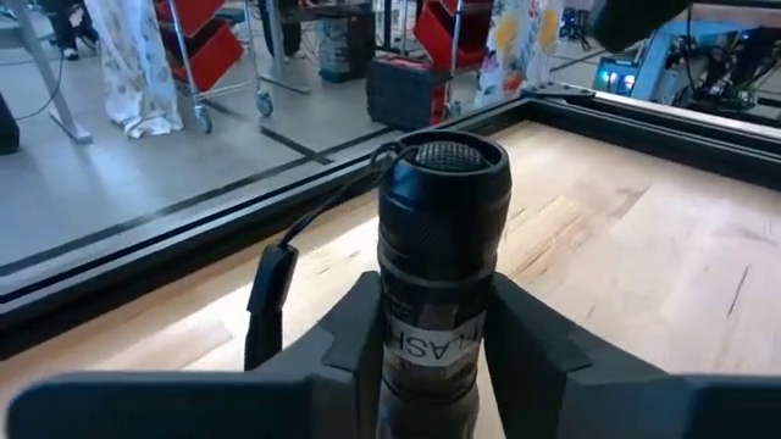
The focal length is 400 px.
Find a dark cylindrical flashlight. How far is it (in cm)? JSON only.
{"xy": [446, 187], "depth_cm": 7.7}
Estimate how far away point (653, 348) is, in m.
0.180
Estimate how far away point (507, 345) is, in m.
0.085
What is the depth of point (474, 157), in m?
0.088
